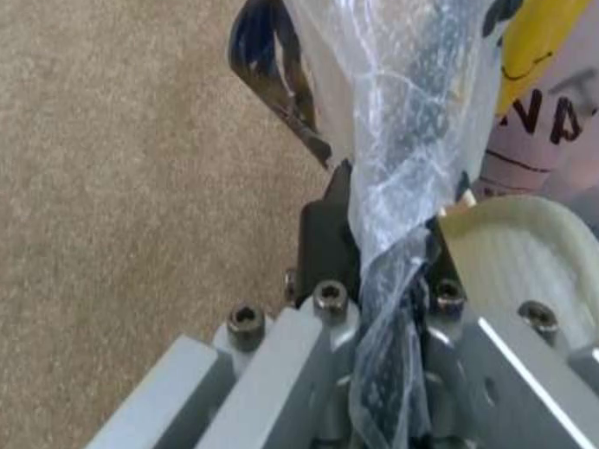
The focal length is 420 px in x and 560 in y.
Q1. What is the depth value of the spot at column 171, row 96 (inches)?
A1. 17.7 in

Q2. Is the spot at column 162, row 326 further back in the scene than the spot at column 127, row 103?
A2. no

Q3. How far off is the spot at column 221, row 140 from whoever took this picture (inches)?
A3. 17.3 in

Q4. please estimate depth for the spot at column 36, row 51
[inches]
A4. 17.3 in

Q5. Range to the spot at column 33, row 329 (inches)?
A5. 13.5 in

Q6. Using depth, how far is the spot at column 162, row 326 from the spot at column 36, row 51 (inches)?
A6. 10.3 in

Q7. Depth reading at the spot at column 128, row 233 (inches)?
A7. 15.1 in

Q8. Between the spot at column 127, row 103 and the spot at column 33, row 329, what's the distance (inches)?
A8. 7.2 in

